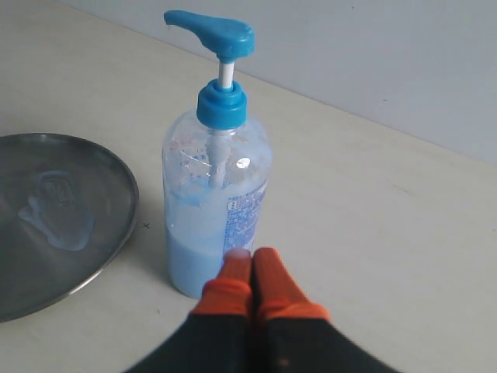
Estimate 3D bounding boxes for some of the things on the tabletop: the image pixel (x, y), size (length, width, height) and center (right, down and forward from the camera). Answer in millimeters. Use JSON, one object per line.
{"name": "blue pump bottle", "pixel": [217, 157], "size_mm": [78, 50, 260], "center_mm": [-26, 6, 305]}

